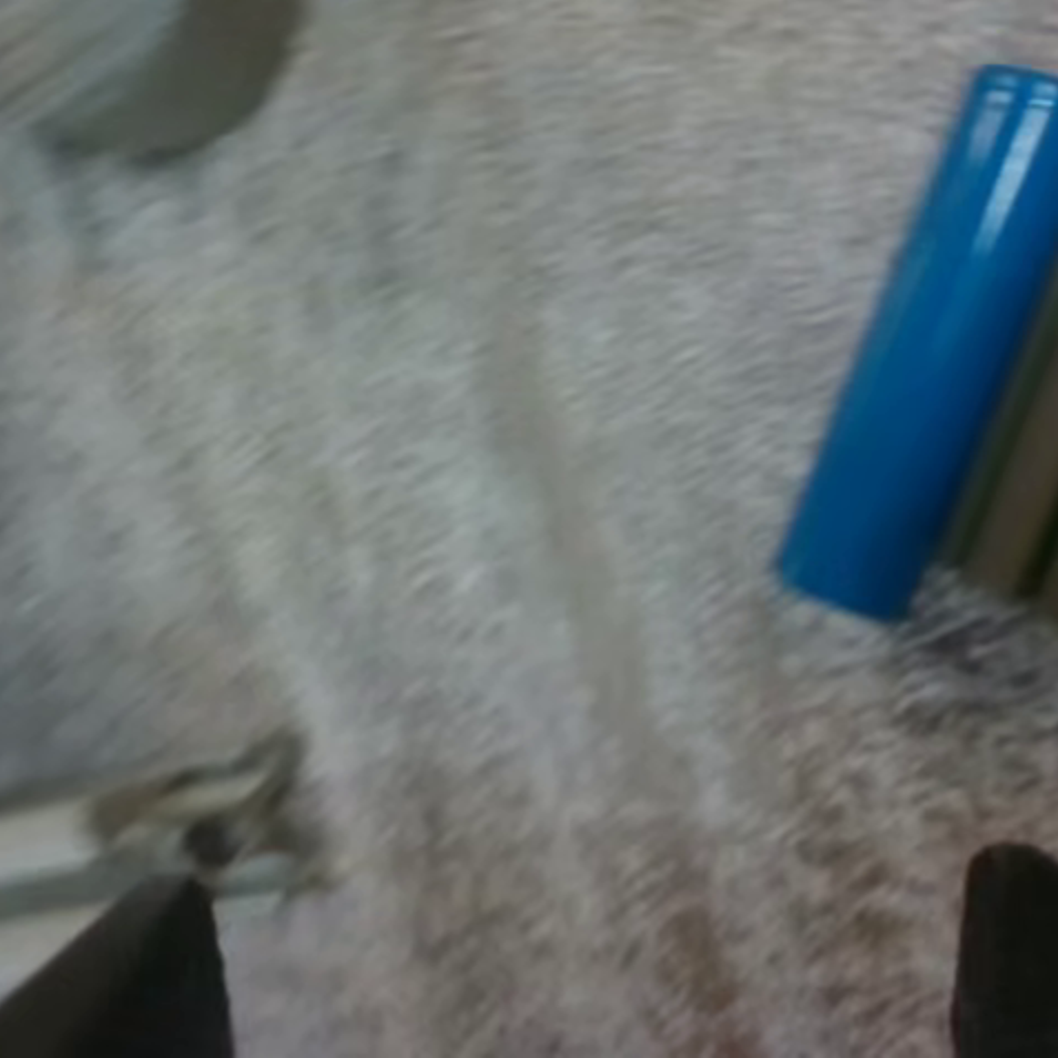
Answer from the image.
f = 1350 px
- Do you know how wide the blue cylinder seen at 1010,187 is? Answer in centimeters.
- 1.7 cm or so.
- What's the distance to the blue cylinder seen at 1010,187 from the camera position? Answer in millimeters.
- Roughly 155 mm.
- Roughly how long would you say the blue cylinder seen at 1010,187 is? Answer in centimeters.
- It comes to about 6.6 cm.
